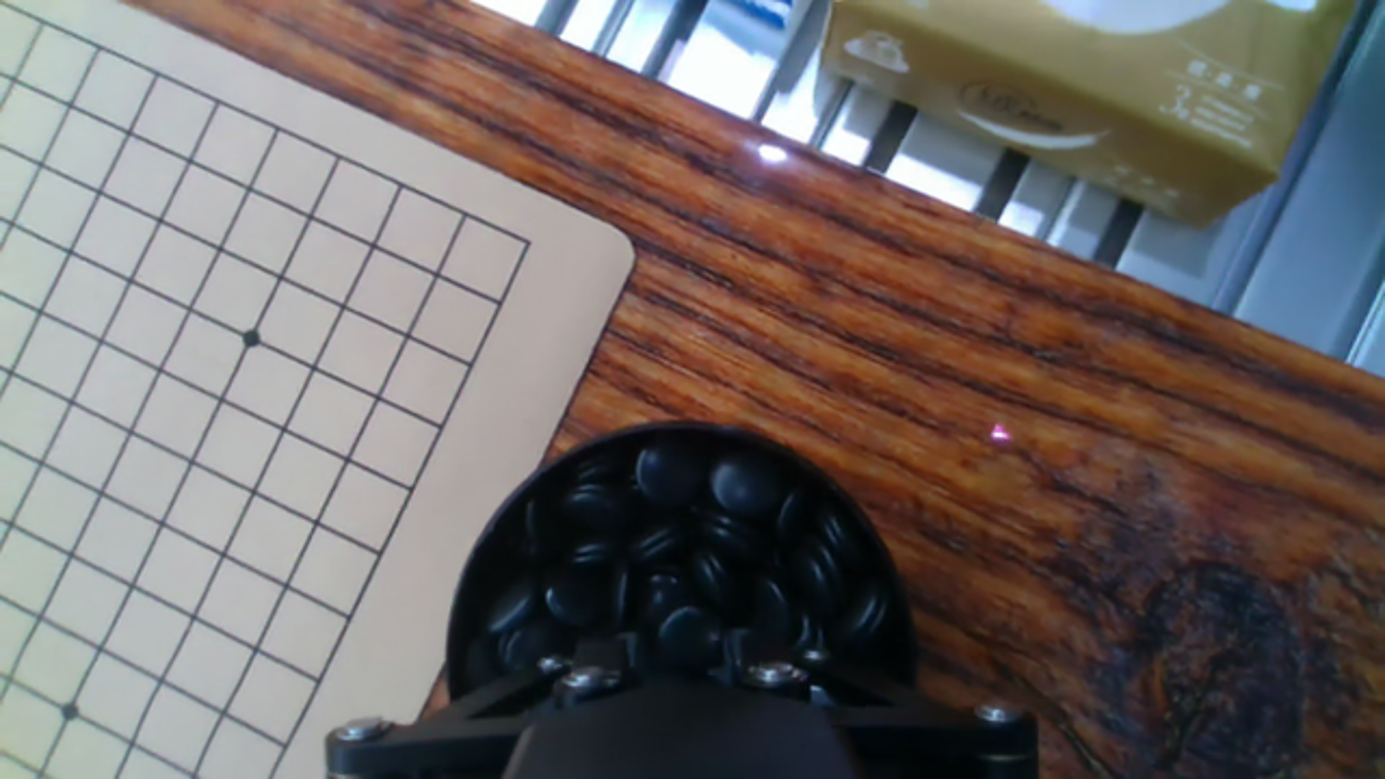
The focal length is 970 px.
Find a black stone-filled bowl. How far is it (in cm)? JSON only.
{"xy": [680, 537], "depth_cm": 27.7}
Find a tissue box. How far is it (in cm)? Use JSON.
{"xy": [1152, 94], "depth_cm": 26.4}
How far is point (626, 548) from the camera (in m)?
0.279
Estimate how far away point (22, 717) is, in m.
0.322
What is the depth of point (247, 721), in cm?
31.8
